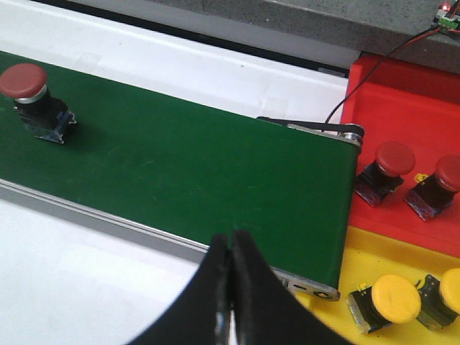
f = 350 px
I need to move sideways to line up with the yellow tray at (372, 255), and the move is 14.6 centimeters to the right.
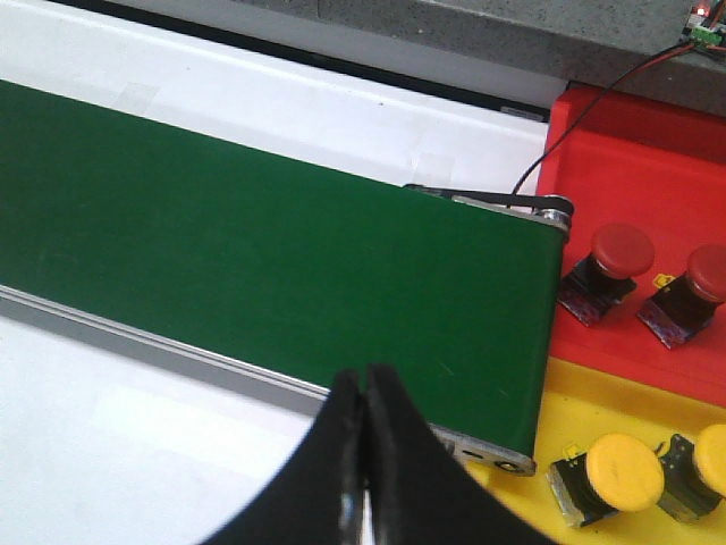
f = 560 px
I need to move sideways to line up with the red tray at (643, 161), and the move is 23.6 centimeters to the right.
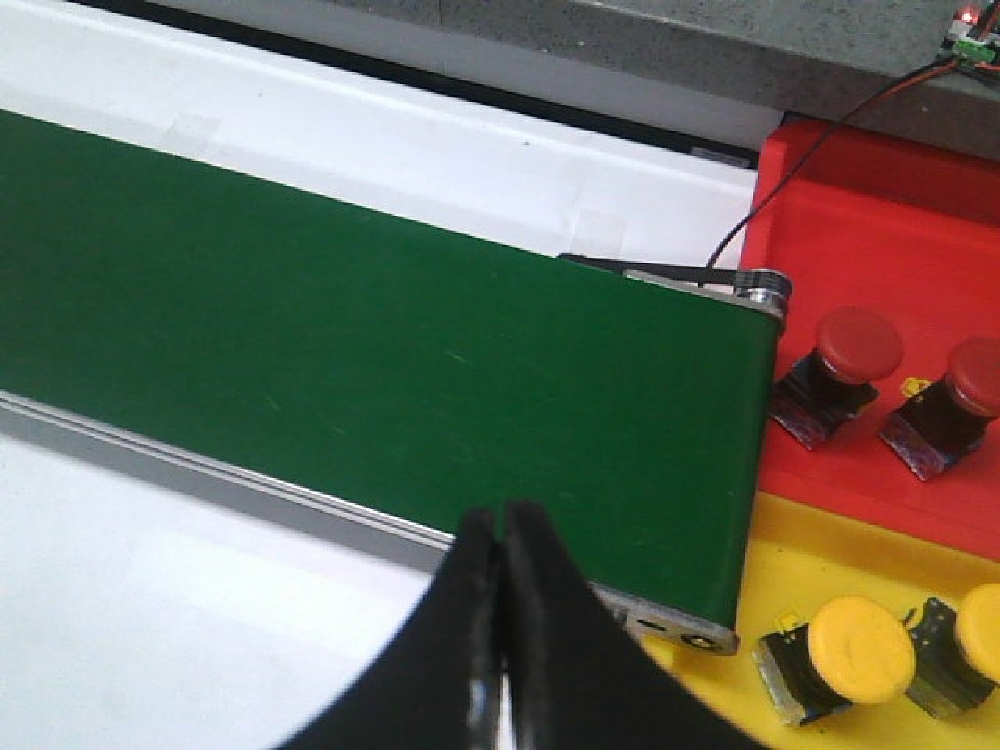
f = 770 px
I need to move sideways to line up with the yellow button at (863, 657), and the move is 12.9 centimeters to the right.
